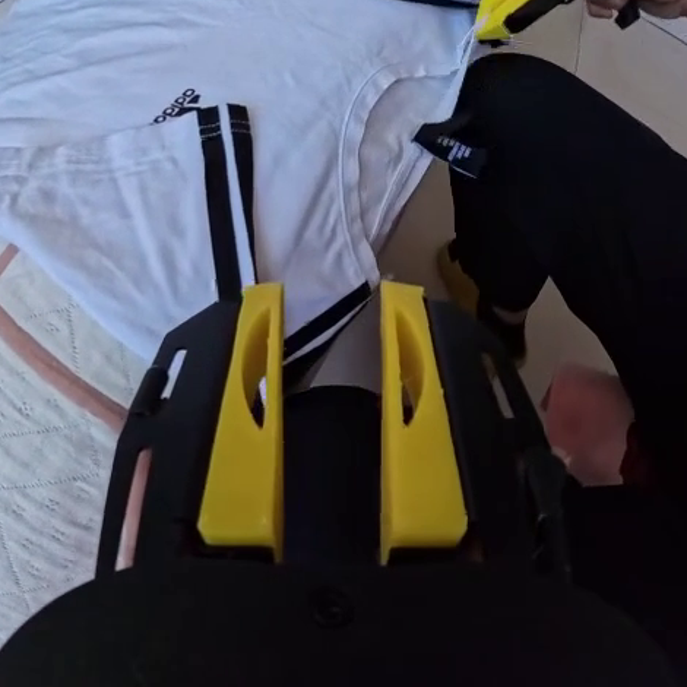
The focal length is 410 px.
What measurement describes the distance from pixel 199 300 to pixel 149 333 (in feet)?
0.099

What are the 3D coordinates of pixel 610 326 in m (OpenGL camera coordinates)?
(0.230, 0.009, -0.313)

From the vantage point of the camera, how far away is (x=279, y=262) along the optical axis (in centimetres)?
22.8

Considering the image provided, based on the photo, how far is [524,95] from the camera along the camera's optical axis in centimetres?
28.4

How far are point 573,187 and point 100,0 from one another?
1.649ft

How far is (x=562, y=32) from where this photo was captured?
1074 millimetres

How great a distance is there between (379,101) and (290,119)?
80 mm

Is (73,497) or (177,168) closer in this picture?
(73,497)

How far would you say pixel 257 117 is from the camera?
218 millimetres

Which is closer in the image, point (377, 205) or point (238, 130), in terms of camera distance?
point (238, 130)

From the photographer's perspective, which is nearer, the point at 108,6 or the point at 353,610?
the point at 353,610

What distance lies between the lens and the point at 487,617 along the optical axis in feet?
0.164

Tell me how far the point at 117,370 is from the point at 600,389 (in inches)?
18.05

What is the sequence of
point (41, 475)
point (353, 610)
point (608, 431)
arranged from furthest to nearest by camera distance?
point (608, 431) > point (41, 475) > point (353, 610)

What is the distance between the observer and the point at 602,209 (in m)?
0.274

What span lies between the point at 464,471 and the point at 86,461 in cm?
17.9

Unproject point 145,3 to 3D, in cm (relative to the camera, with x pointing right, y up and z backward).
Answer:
(-18.3, 31.2, -26.7)

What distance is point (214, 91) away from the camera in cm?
22.0

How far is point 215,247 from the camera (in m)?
0.200

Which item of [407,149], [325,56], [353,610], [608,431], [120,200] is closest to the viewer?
[353,610]

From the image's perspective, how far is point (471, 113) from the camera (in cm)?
31.6

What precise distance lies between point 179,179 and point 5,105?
22.2cm

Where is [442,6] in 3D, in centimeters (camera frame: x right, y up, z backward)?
(9.7, 30.4, -29.0)
